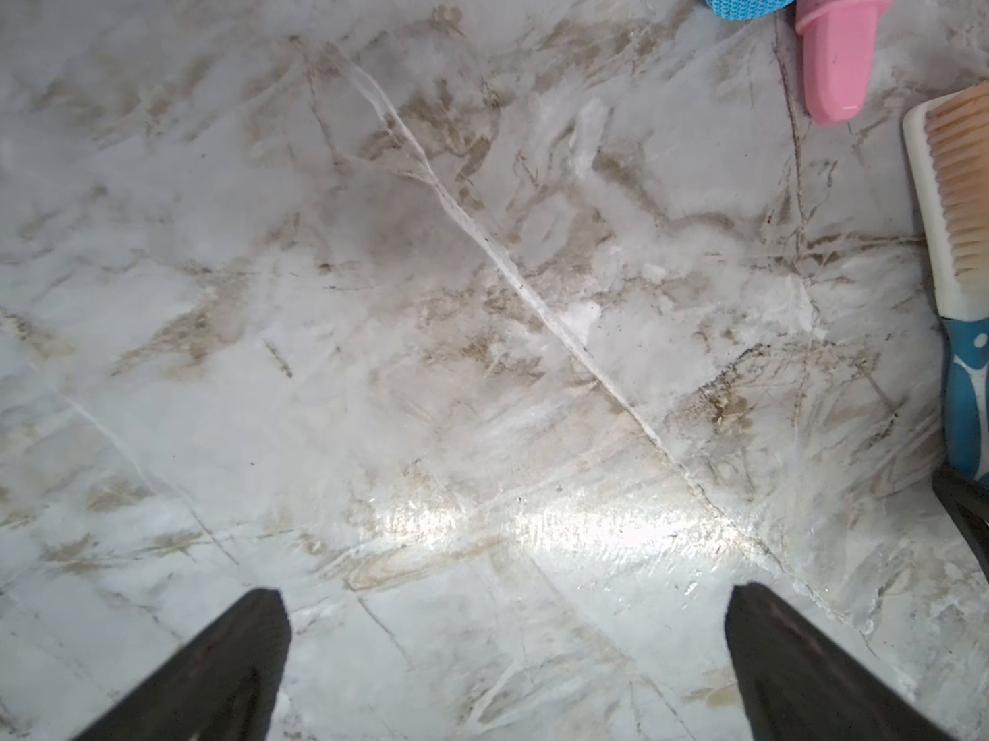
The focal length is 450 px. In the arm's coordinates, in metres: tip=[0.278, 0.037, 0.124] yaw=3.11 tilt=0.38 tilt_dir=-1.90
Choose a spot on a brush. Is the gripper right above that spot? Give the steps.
Brush: at (984, 199)
Where the gripper would land: (481, 443)
Error right in the picture ≈ 0.213 m
Error up in the picture ≈ 0.099 m
Picture right, in the arm's axes = (cos(yaw), sin(yaw)) = (cos(3.11), sin(3.11)) = (-1.000, 0.032)
Picture up, in the arm's axes = (-sin(yaw), cos(yaw)) = (-0.032, -1.000)
Move = error right * picture right + error up * picture up = 0.213 * (-1.000, 0.032) + 0.099 * (-0.032, -1.000) = (-0.216, -0.092) m
New position = tip + move = (0.278, 0.037) + (-0.216, -0.092) = (0.062, -0.055) m
Distance to move = sqrt((-0.216)^2 + (-0.092)^2) = 0.235 m
Lined up (within 0.02 m)? 0.235 >= 0.02, so no
